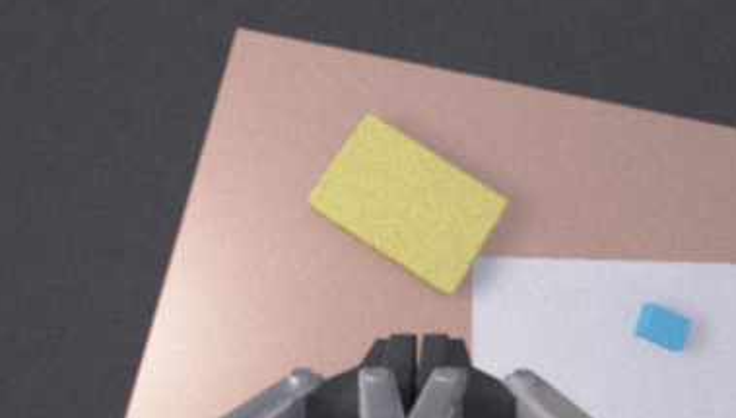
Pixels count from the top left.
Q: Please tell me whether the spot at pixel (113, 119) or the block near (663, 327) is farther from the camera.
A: Looks like the spot at pixel (113, 119).
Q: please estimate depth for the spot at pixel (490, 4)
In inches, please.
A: Estimated at 58.1 inches.
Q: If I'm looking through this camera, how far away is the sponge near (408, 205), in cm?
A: The camera is 45.0 centimeters from the sponge near (408, 205).
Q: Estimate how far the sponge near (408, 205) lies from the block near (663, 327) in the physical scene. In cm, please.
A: About 18.5 centimeters apart.
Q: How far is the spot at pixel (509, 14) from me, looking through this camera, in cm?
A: The depth is 147.2 centimeters.
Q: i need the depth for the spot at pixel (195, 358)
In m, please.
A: Looks like 0.457 meters.
